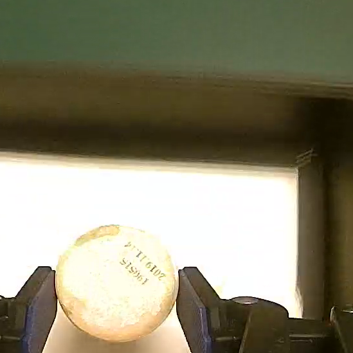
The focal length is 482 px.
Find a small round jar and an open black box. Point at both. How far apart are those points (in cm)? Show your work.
Small round jar: pixel (115, 283), depth ≈ 12.7 cm
Open black box: pixel (100, 100), depth ≈ 21.5 cm
Offset across the image ≈ 6.1 cm
Depth offset = 21.5 - 12.7 = 8.8 cm
Distance = sqrt(offset across the image^2 + depth offset^2) = sqrt(6.1^2 + 8.8^2) = 10.7 cm
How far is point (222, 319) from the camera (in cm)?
10.0
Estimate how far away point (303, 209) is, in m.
0.220
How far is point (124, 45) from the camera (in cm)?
27.3
